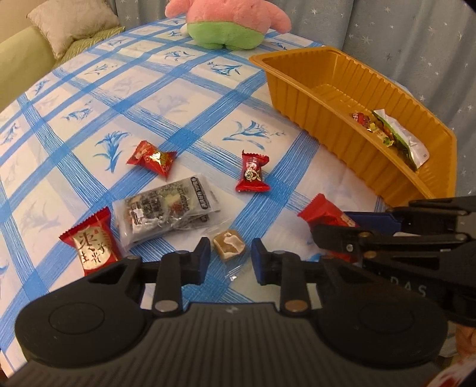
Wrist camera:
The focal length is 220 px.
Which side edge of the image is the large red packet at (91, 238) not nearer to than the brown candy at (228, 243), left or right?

right

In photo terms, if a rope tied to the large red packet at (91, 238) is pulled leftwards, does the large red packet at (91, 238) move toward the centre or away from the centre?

away from the centre

